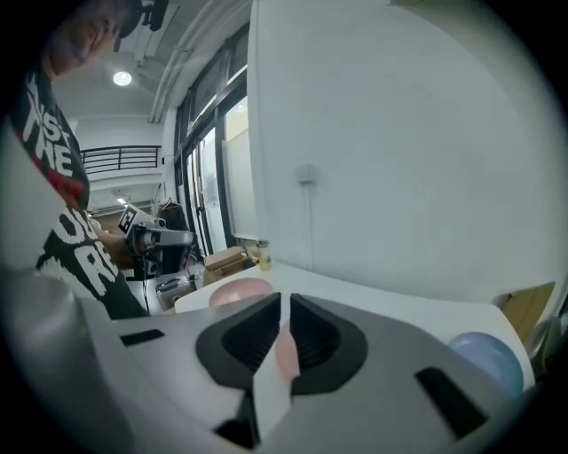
true distance the surface at (x=214, y=207) to the surface at (x=397, y=189): 209.1 cm.
the surface at (x=397, y=189) distance from lens: 42.5 cm.
the surface at (x=212, y=162) depth estimate: 170.4 cm.
the surface at (x=394, y=250) depth value: 46.8 cm.
the surface at (x=335, y=216) depth (from camera): 59.6 cm.
direct distance the surface at (x=229, y=294)–the surface at (x=335, y=216): 58.5 cm.
distance to the surface at (x=235, y=198) minus distance to the surface at (x=229, y=294): 105.3 cm.
the surface at (x=214, y=207) camera range: 187.0 cm.
